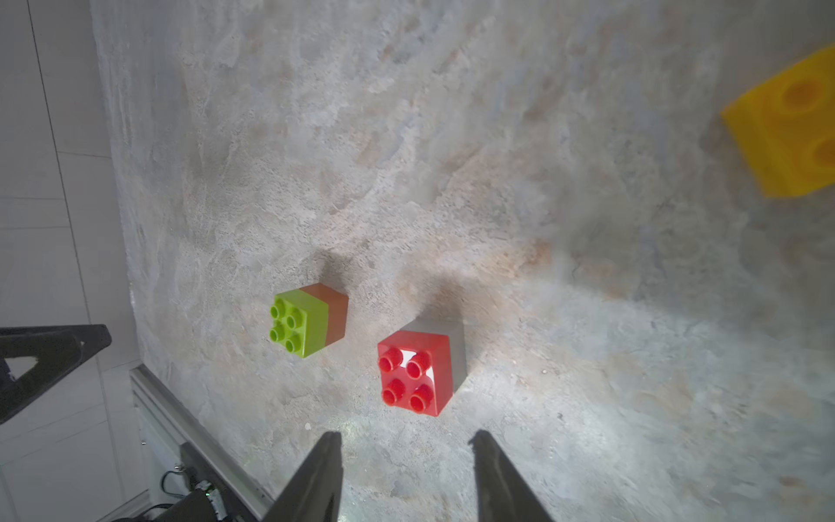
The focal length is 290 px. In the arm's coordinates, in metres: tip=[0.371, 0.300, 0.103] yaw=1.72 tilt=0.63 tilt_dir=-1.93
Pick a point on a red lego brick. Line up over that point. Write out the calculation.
Red lego brick: pixel (413, 354)
Going straight down, the gripper lands at: (486, 351)
Gap right in the image ≈ -0.024 m
Gap up in the image ≈ 0.006 m
Image right, in the arm's axes = (cos(yaw), sin(yaw)) = (cos(1.72), sin(1.72)) = (-0.149, 0.989)
Image up, in the arm's axes = (-sin(yaw), cos(yaw)) = (-0.989, -0.149)
Move = gap right × image right + gap up × image up = -0.024 × (-0.149, 0.989) + 0.006 × (-0.989, -0.149) = (-0.002, -0.025) m
Target = tip + move = (0.371, 0.300) + (-0.002, -0.025) = (0.369, 0.275) m
Length of the move = √((-0.002)² + (-0.025)²) = 0.025 m
Lined up before moving (within 0.02 m)? 0.025 ≥ 0.02, so no
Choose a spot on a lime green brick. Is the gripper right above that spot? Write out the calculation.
Lime green brick: pixel (300, 312)
Going straight down, the gripper lands at: (486, 351)
Gap right in the image ≈ -0.107 m
Gap up in the image ≈ 0.012 m
Image right, in the arm's axes = (cos(yaw), sin(yaw)) = (cos(1.72), sin(1.72)) = (-0.149, 0.989)
Image up, in the arm's axes = (-sin(yaw), cos(yaw)) = (-0.989, -0.149)
Move = gap right × image right + gap up × image up = -0.107 × (-0.149, 0.989) + 0.012 × (-0.989, -0.149) = (0.004, -0.108) m
Target = tip + move = (0.371, 0.300) + (0.004, -0.108) = (0.375, 0.192) m
Length of the move = √(0.004² + (-0.108)²) = 0.108 m
Lined up (within 0.02 m)? 0.108 ≥ 0.02, so no
